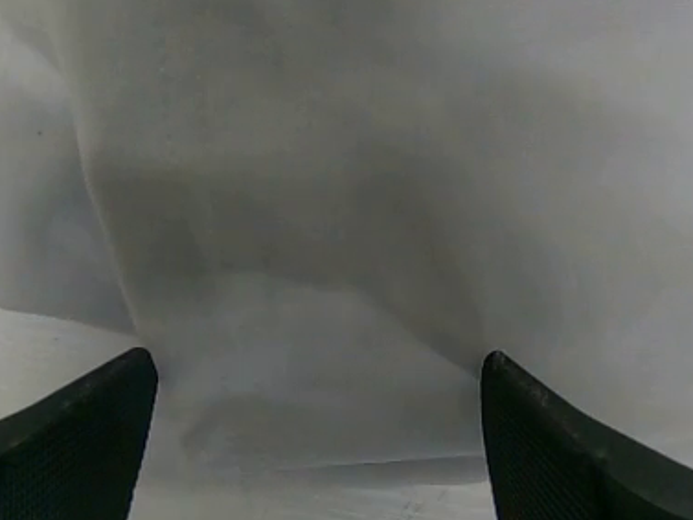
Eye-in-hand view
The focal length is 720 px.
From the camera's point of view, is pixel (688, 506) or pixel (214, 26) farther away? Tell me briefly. Pixel (214, 26) is the farther one.
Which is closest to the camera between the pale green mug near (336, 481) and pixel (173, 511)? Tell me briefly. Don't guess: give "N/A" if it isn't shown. N/A
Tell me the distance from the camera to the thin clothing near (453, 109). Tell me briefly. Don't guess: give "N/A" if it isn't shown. Around 14.3 centimeters.
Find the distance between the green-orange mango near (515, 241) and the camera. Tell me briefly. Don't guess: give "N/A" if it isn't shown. N/A
